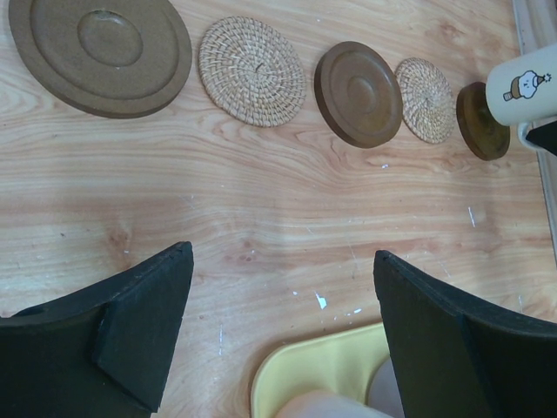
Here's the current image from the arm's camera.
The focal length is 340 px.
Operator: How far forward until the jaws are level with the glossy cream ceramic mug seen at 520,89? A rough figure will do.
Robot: The glossy cream ceramic mug seen at 520,89: 0.28 metres.
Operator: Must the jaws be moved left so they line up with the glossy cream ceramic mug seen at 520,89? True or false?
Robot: False
